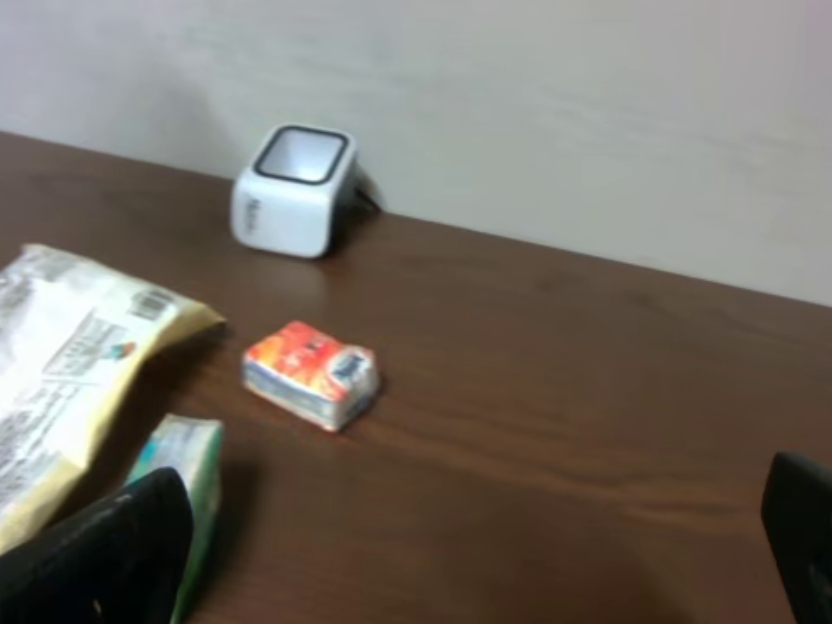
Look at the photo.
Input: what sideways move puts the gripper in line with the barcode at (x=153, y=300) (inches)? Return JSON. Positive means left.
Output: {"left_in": 7.6}
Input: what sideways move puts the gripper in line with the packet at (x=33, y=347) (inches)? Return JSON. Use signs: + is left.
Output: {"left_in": 9.1}
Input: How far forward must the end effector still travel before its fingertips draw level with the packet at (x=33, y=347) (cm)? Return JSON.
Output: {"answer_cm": 18.8}
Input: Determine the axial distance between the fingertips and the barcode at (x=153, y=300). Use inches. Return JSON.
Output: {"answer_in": 9.4}
